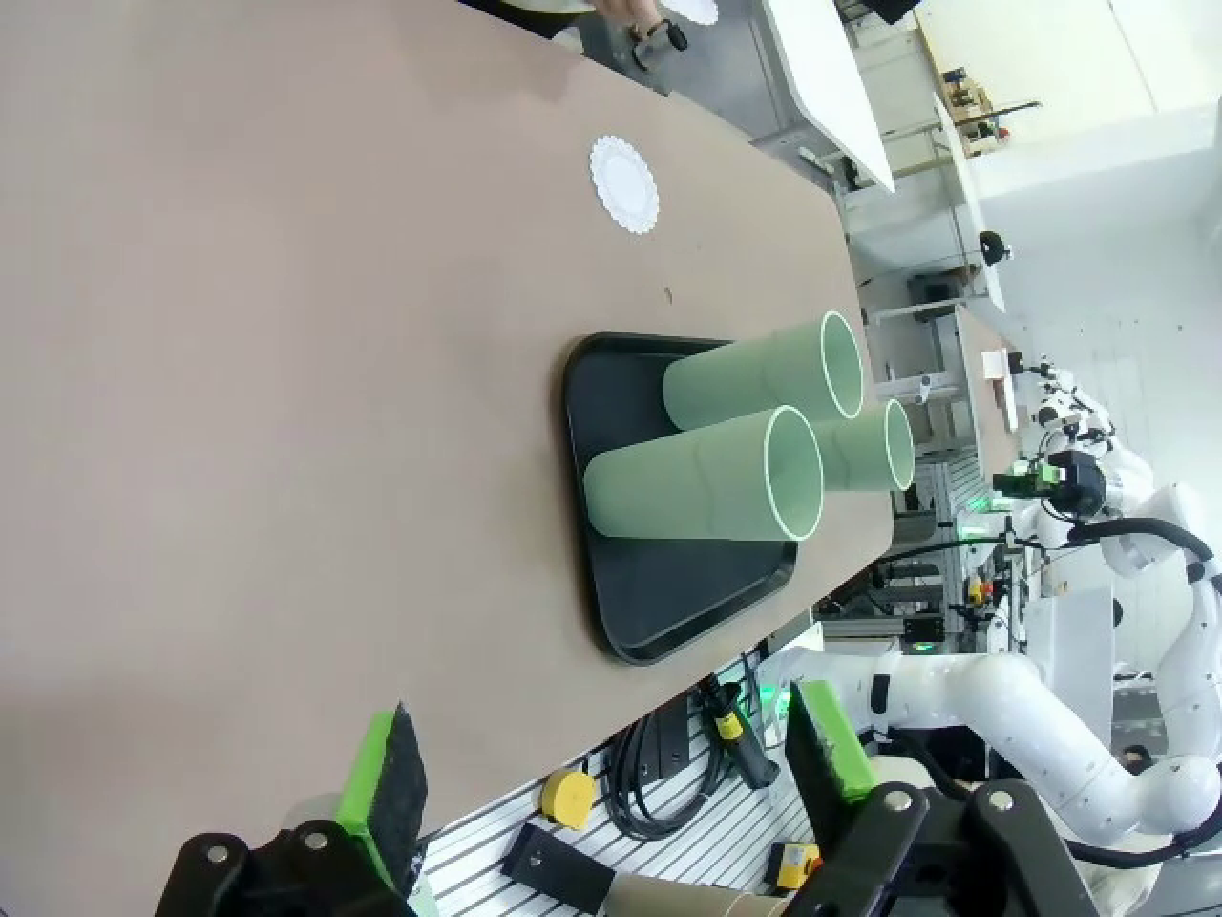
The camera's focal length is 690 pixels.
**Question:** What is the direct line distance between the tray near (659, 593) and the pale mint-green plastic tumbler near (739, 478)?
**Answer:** I'd say 0.190 m.

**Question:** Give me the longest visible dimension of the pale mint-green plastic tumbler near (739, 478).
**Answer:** 0.170 m.

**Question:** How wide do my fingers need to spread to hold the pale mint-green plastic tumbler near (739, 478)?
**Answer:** Looks like 0.071 m.

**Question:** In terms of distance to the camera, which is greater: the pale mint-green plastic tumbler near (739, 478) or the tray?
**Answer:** Looks like the tray.

